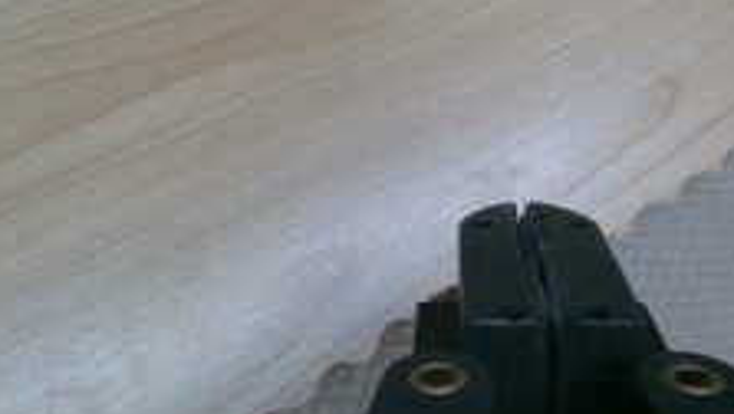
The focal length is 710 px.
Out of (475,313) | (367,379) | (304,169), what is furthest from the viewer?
(304,169)

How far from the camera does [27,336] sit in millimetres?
128

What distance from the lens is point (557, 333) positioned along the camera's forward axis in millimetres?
79

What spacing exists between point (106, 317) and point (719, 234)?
11.8cm

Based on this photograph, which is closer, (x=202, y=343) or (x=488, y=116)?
(x=202, y=343)

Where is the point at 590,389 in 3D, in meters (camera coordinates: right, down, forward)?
(0.025, 0.020, 0.077)

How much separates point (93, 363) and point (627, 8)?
137mm

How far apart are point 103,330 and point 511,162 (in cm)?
8.3

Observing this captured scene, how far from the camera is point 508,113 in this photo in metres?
0.15

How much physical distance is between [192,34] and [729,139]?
11.9cm

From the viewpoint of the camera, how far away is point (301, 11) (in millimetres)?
162

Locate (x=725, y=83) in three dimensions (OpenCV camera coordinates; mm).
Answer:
(83, -29, 156)

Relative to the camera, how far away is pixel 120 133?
147mm

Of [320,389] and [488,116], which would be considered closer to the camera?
[320,389]

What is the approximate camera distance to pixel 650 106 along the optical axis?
0.15 metres

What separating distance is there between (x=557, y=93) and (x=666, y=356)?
9.1cm

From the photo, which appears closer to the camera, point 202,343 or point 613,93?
point 202,343

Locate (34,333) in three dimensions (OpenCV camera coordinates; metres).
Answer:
(-0.056, 0.022, 0.128)

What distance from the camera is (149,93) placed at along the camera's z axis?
0.15m

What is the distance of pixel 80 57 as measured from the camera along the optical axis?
155mm

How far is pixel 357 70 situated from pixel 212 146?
0.113ft

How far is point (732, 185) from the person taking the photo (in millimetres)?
144

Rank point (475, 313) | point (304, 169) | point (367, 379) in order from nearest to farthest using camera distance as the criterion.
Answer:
point (475, 313), point (367, 379), point (304, 169)
